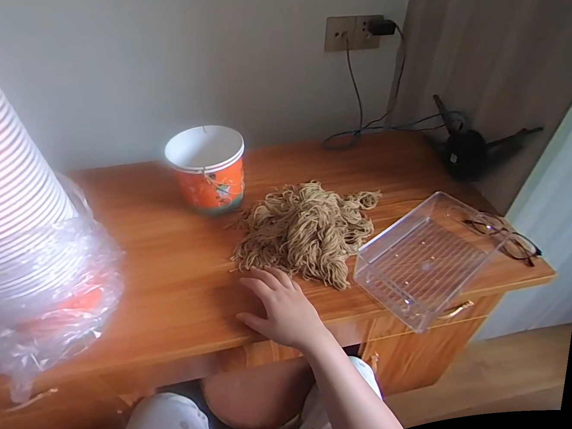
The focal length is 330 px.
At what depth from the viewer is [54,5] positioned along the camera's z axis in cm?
63.0

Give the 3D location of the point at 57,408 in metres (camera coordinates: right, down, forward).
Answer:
(-0.445, 0.377, 0.640)

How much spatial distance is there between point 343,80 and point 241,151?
51.2 cm

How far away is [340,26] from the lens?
0.921m

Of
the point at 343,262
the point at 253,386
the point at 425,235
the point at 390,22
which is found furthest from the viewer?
the point at 390,22

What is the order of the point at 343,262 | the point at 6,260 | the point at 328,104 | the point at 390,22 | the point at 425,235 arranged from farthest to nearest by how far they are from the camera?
the point at 328,104 > the point at 390,22 > the point at 425,235 > the point at 343,262 > the point at 6,260

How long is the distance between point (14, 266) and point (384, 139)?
87.9 centimetres

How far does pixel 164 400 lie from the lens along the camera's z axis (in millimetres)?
678

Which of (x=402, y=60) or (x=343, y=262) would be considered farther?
(x=402, y=60)

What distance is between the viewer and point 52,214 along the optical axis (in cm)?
41.6

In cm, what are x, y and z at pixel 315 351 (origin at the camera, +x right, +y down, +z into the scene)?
(4.5, 20.6, 49.4)

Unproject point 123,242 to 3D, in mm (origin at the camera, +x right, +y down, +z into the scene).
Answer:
(-344, 59, 699)

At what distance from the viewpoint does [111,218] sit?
704mm

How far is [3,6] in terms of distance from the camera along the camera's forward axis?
22.99 inches

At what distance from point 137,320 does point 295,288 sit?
0.280m

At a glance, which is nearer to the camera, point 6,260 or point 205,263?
point 6,260

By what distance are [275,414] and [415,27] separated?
105.0cm

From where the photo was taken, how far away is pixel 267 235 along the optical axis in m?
0.628

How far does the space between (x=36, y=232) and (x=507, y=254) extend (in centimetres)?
75.0

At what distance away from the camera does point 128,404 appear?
679 millimetres

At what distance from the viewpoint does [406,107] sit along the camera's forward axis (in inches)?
39.19

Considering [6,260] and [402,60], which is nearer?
[6,260]

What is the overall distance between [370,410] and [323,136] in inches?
33.71
